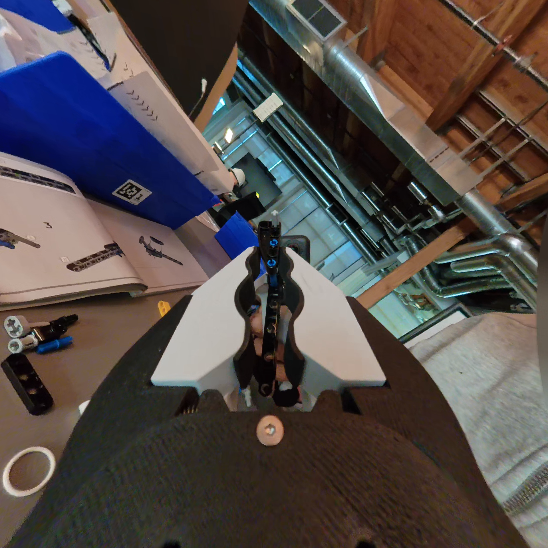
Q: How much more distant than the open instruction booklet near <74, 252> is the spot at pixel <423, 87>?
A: Roughly 2.63 meters farther from the camera.
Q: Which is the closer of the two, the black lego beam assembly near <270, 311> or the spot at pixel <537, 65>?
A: The black lego beam assembly near <270, 311> is closest.
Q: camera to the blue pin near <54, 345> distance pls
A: Its depth is about 0.13 meters.
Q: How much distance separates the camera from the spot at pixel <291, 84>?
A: It's about 4.48 meters away.
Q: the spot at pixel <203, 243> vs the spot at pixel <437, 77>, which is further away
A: The spot at pixel <437, 77> is further away.
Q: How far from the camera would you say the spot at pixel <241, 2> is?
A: Depth: 0.46 meters.
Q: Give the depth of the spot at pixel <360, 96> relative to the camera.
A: Maybe 2.59 meters.
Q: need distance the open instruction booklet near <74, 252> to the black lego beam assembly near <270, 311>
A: Around 0.15 meters, point to point.
